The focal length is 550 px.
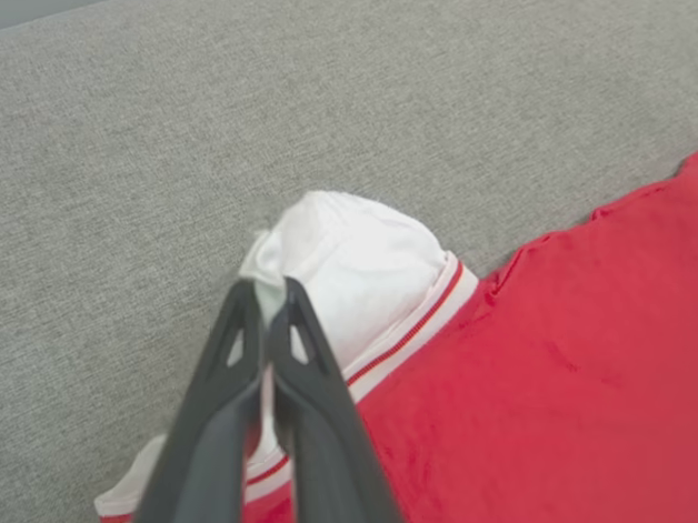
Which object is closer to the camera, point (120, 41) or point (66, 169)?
point (66, 169)

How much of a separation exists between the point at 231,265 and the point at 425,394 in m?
0.087

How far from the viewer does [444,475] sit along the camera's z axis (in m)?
0.199

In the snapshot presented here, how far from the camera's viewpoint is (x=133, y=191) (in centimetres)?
20.9

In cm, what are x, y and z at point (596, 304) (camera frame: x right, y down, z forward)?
(10.3, 1.8, 25.2)

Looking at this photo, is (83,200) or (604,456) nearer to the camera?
(83,200)

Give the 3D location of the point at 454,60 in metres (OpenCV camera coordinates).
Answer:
(0.053, -0.105, 0.296)

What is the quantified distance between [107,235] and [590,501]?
0.205m

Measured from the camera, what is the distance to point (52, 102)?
0.717ft

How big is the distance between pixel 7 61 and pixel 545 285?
0.258 metres

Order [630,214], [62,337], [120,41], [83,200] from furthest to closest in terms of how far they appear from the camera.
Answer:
[630,214] > [120,41] > [83,200] > [62,337]

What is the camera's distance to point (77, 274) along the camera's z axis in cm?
18.8

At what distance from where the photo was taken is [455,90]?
28.5 centimetres

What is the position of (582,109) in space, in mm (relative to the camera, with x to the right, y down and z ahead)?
(119, -79, 305)

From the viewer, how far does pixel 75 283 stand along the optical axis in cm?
18.6

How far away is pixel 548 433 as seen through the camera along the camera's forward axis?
8.66 inches

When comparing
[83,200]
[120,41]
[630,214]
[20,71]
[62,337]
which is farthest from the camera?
[630,214]

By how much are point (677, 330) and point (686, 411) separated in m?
0.036

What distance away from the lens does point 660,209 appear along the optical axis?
0.940 ft

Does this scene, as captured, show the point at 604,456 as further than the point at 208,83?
No

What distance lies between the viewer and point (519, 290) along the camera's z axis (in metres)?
0.241

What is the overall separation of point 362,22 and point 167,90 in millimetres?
116

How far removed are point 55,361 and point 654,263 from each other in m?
0.259
